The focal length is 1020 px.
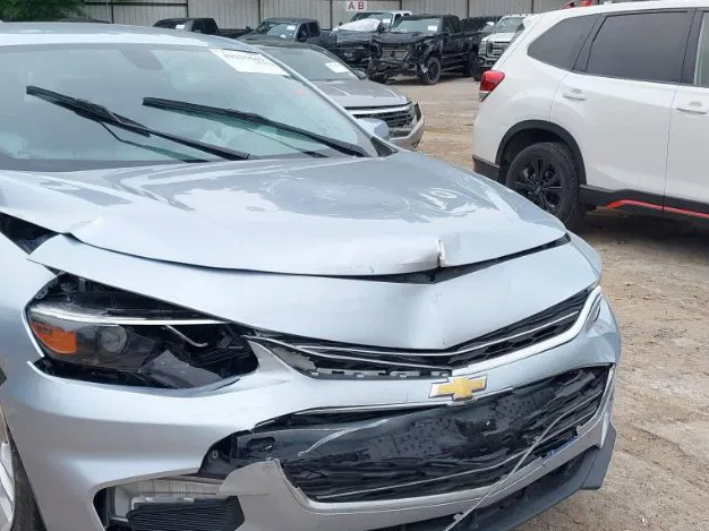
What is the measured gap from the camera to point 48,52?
163 inches

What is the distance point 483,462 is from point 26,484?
1.32 meters

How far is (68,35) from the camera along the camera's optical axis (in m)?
4.35

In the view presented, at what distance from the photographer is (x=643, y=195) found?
761cm

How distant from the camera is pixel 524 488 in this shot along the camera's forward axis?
10.1 ft

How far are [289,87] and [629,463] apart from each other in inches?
83.9

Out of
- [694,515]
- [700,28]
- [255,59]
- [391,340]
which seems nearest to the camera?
[391,340]

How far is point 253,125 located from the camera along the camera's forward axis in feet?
13.5

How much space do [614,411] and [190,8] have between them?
38.1 meters

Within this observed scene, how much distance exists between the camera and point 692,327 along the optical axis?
240 inches

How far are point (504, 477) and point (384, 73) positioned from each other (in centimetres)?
2510

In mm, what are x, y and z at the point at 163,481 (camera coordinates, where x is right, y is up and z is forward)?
(-496, -563, 2608)

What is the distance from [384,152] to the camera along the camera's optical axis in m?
4.27

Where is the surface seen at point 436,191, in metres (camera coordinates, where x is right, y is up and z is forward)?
(0.27, 0.25, 3.52)

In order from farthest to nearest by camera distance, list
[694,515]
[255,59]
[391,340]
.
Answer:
[255,59] > [694,515] > [391,340]

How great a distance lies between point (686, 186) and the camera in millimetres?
7337

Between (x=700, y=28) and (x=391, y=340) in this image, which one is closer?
(x=391, y=340)

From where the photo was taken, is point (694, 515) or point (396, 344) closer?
point (396, 344)

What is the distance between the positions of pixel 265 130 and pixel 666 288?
149 inches

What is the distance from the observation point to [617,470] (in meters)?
4.13

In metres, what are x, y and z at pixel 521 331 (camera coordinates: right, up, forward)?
(0.47, -0.19, 2.94)

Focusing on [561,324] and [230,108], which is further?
[230,108]

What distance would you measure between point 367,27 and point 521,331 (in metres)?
26.3
